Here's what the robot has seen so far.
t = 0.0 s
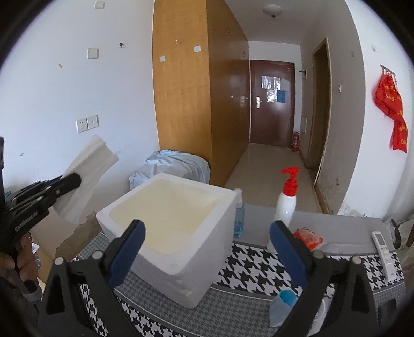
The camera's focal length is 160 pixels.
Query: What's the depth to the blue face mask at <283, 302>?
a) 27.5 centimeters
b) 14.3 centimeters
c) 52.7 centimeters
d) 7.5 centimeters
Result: b
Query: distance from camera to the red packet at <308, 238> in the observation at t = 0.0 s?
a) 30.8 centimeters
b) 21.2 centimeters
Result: a
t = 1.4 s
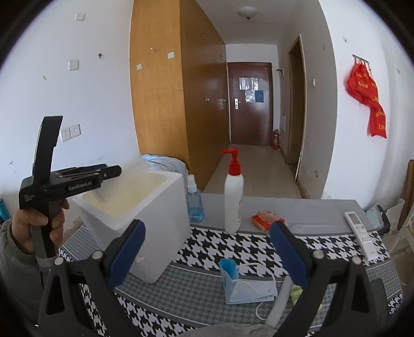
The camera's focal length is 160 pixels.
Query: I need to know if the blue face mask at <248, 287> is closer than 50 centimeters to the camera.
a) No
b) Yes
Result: b
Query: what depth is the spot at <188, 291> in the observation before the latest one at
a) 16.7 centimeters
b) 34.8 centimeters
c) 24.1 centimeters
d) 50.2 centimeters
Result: a
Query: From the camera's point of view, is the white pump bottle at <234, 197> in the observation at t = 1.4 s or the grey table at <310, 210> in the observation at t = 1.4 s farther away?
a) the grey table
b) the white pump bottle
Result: a
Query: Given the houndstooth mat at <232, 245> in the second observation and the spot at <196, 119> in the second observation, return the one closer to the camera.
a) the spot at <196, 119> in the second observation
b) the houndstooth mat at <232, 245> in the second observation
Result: b
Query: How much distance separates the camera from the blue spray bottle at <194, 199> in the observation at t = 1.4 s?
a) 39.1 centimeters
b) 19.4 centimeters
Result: a
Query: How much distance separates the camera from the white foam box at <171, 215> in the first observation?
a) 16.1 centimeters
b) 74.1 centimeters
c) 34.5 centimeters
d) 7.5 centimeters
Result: c
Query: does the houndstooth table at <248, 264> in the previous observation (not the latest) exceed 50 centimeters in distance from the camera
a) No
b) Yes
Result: a
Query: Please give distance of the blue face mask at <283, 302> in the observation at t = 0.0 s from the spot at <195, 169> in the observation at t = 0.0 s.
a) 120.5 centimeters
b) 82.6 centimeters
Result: a
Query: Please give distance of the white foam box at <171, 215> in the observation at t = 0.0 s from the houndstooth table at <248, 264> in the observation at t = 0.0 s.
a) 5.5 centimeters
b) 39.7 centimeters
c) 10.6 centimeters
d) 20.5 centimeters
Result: d
